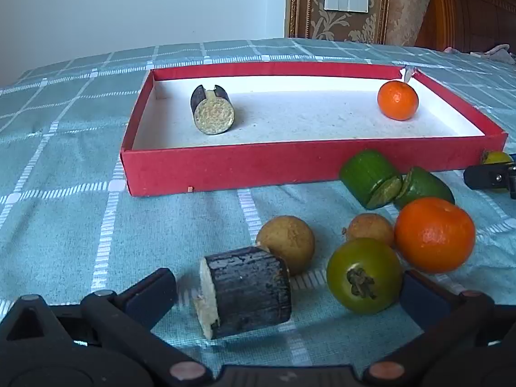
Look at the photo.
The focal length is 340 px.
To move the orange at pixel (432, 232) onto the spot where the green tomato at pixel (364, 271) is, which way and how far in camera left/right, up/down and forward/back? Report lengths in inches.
left by 1.6 in, down by 0.5 in, back by 0.9 in

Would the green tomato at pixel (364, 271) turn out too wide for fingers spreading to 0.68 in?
yes

